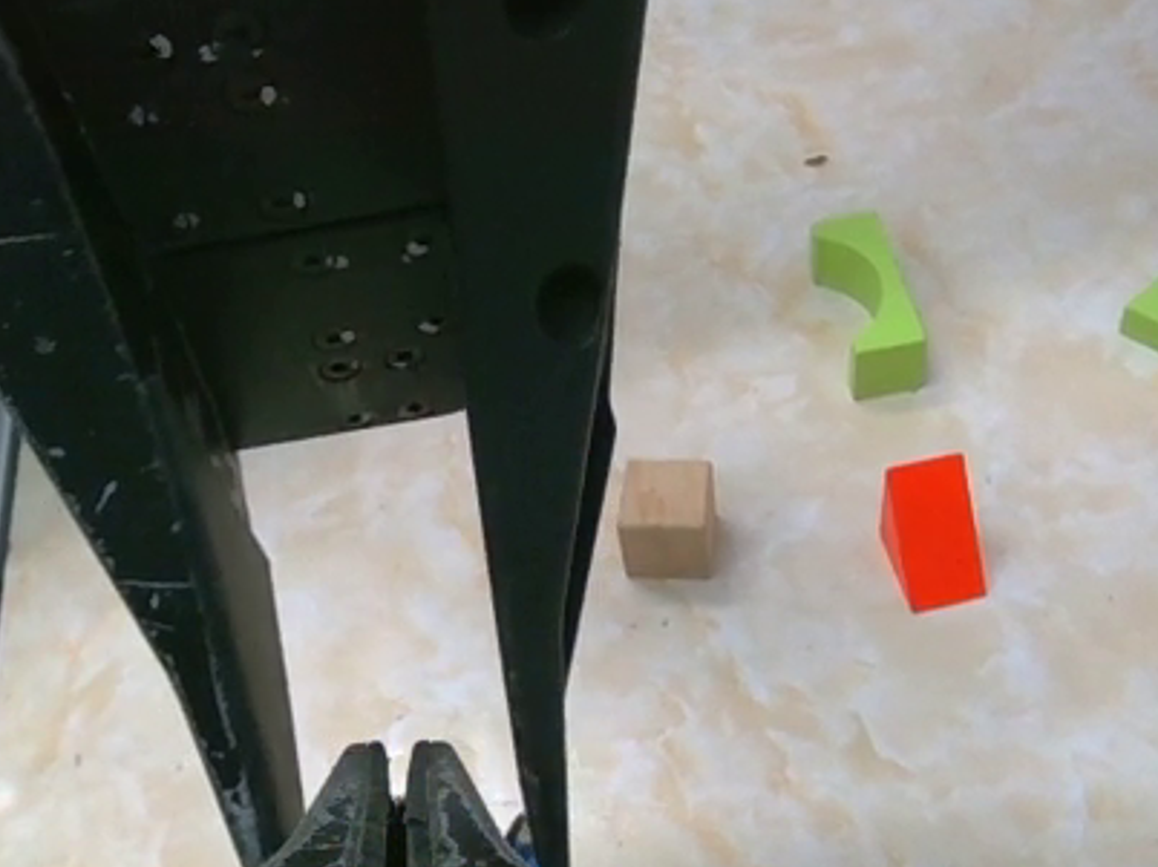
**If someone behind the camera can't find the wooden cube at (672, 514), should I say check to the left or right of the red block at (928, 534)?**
left

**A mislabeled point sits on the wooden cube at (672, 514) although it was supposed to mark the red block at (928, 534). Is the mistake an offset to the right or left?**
left

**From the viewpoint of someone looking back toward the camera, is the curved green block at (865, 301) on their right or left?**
left

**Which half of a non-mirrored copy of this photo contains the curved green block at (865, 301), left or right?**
right

